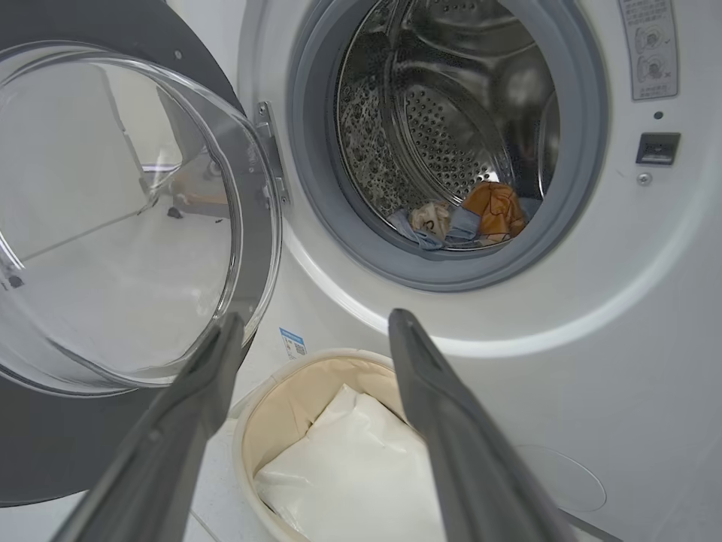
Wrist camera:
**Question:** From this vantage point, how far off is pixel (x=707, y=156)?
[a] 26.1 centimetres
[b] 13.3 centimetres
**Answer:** a

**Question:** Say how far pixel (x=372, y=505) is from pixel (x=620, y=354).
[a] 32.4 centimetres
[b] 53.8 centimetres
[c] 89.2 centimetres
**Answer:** a

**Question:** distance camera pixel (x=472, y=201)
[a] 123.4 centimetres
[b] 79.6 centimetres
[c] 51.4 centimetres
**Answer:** c

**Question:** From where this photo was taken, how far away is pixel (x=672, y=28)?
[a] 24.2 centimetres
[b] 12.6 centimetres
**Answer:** a

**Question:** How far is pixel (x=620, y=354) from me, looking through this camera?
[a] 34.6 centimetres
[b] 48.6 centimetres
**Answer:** a

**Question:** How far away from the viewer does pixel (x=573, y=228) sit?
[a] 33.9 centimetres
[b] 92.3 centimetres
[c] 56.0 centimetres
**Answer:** a

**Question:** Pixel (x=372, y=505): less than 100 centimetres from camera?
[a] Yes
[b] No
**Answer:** a

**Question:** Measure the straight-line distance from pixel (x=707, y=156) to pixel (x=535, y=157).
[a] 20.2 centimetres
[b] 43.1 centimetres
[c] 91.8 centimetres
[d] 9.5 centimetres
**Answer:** b

